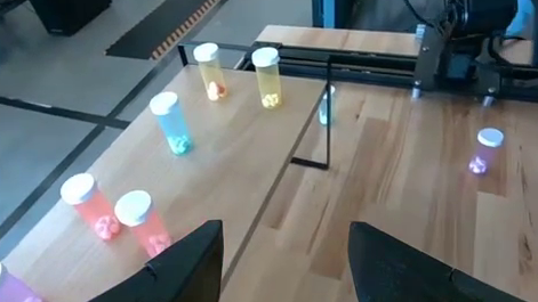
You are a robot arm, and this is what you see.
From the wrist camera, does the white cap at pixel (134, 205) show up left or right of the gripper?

left

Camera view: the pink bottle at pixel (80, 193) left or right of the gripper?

left

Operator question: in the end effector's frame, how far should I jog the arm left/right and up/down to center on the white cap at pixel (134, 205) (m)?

left by 0.099, down by 0.054

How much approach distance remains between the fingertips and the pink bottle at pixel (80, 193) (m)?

0.162

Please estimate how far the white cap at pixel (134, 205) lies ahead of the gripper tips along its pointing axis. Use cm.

14.0

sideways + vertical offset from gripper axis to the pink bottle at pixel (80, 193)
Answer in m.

left by 0.147, down by 0.053

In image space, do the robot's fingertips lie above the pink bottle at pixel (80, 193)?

no

